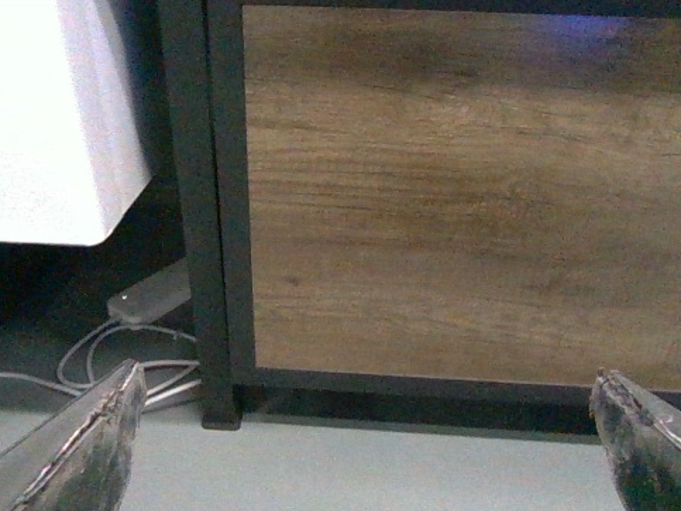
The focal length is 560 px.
pixel <519, 285> observed depth = 58 cm
pixel <330, 14> observed depth = 45 cm
pixel <316, 439> observed depth = 72 cm
pixel <547, 131> observed depth = 49 cm
pixel <340, 291> observed depth = 59 cm
pixel <310, 287> observed depth = 59 cm
